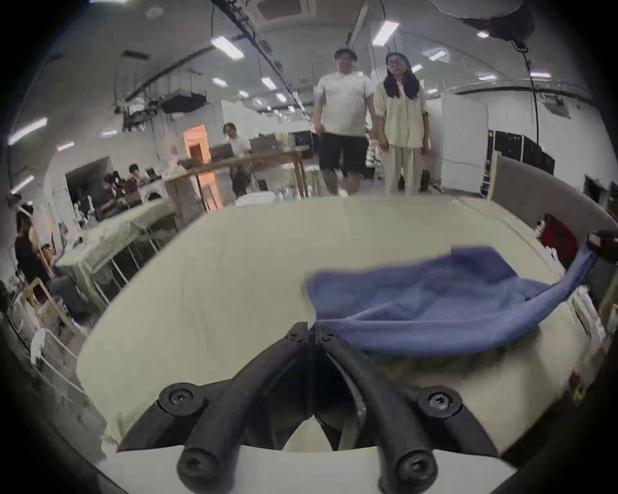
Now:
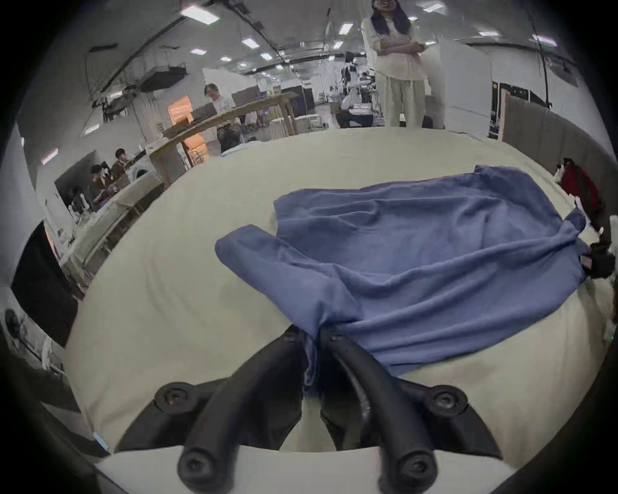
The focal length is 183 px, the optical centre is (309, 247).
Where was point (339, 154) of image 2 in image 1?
[347, 229]
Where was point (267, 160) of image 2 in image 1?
[287, 224]
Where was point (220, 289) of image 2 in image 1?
[268, 337]
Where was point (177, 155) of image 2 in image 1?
[188, 183]
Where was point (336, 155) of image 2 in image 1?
[345, 230]
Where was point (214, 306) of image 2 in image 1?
[266, 349]
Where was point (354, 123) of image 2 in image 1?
[357, 173]
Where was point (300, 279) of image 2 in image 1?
hidden
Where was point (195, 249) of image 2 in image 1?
[239, 303]
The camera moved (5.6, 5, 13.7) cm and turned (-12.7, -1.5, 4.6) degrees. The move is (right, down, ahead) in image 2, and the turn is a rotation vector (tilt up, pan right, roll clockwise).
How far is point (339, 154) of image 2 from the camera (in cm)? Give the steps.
In image 1: (347, 229)
Lens distortion: too large to triangulate
Estimated depth: about 47.9 cm
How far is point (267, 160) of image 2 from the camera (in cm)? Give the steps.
In image 1: (287, 224)
Lens distortion: too large to triangulate
Estimated depth: about 56.4 cm
